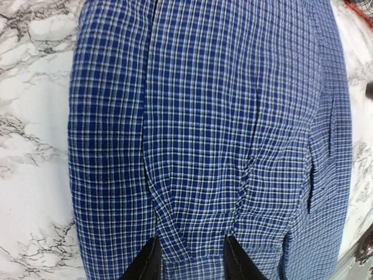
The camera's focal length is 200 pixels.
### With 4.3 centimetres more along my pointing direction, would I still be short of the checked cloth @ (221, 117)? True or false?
true

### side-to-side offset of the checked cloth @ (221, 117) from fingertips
right: 2.2 centimetres

